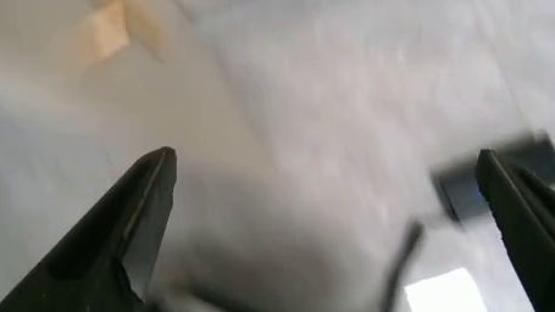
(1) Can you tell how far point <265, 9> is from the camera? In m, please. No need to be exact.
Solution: 0.83 meters
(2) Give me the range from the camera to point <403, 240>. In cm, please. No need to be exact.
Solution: 72 centimeters
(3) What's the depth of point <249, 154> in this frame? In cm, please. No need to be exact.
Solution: 79 centimeters
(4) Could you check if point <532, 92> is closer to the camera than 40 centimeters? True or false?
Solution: false
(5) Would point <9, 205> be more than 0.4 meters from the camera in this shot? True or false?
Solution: true
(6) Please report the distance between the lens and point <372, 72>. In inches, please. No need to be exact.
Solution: 31 inches
